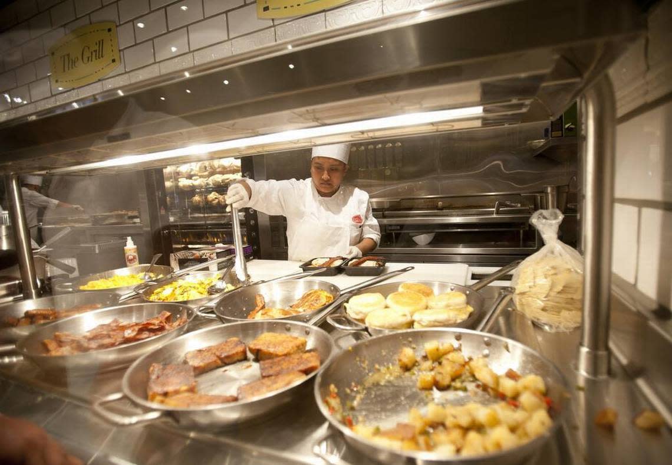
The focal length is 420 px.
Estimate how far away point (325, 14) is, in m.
1.45
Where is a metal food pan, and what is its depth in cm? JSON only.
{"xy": [216, 377], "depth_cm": 82.2}
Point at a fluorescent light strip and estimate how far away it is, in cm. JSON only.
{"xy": [291, 137], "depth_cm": 102.7}
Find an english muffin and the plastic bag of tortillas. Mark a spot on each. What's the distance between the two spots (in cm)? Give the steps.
English muffin: at (441, 317), depth ≈ 87.6 cm
Plastic bag of tortillas: at (550, 278), depth ≈ 91.5 cm
Difference across the image ≈ 26.2 cm
Depth difference = 91.5 − 87.6 = 3.9 cm
Straight-line distance = √(difference across the image² + depth difference²) = √(26.2² + 3.9²) = 26.5 cm
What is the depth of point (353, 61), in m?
0.63
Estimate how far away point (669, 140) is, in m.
0.71
